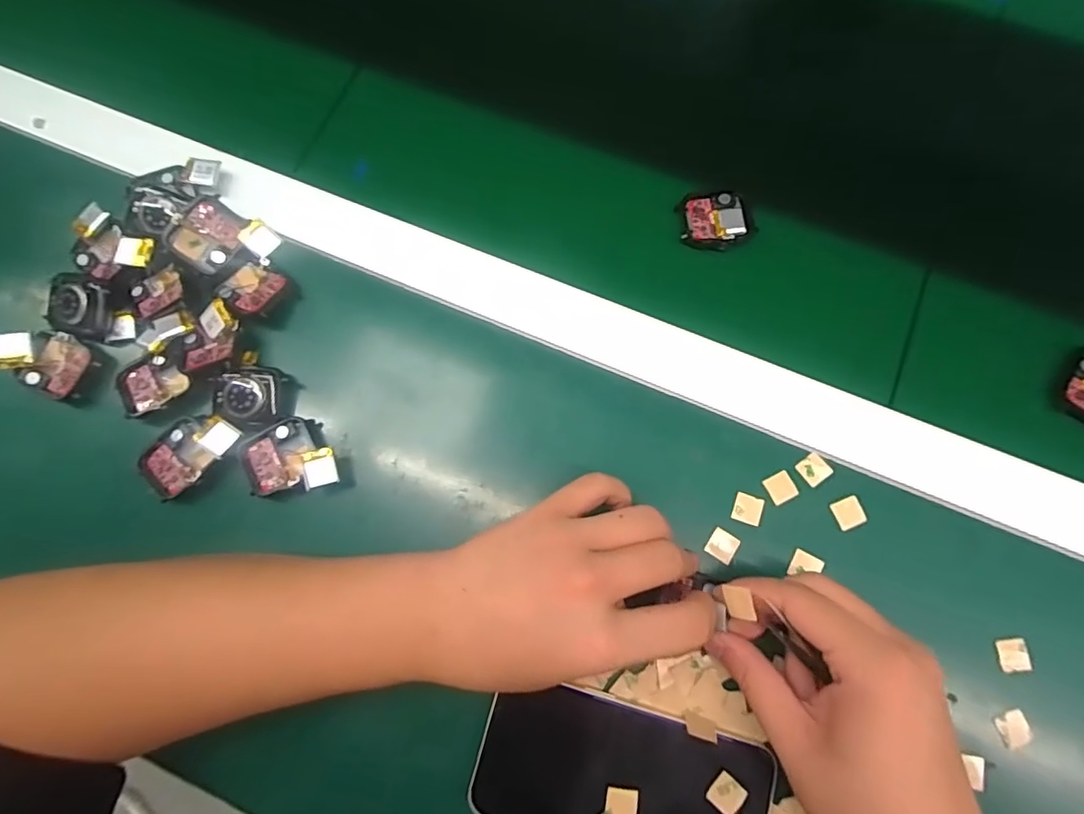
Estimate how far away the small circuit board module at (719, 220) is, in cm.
34.2
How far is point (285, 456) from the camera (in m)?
0.30
